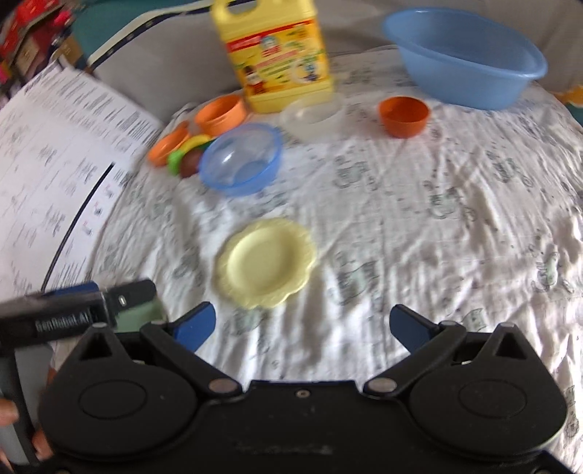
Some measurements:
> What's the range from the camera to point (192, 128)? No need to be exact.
48 cm
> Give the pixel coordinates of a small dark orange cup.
(403, 115)
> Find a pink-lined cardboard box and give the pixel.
No pink-lined cardboard box in this image
